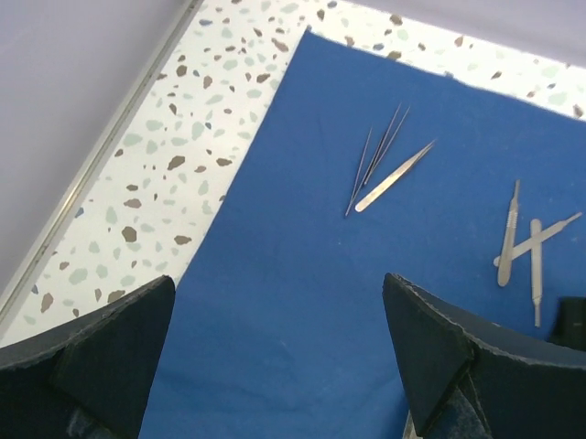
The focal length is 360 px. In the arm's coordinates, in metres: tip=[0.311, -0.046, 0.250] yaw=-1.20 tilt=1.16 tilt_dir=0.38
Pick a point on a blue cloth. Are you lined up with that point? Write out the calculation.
Blue cloth: at (277, 352)
Spot straight below the gripper: (291, 315)
Offset right in the picture ≈ -0.014 m
Offset up in the picture ≈ -0.038 m
Picture right, in the arm's axes = (cos(yaw), sin(yaw)) = (cos(-1.20), sin(-1.20)) = (0.362, -0.932)
Picture up, in the arm's axes = (-sin(yaw), cos(yaw)) = (0.932, 0.362)
Move = offset right × picture right + offset up × picture up = -0.014 × (0.362, -0.932) + (-0.038) × (0.932, 0.362) = (-0.040, -0.001) m
Goal = tip + move = (0.311, -0.046) + (-0.040, -0.001) = (0.271, -0.047) m
Length of the move = √((-0.040)² + (-0.001)²) = 0.040 m
Lined up (within 0.02 m)? 0.040 ≥ 0.02, so no
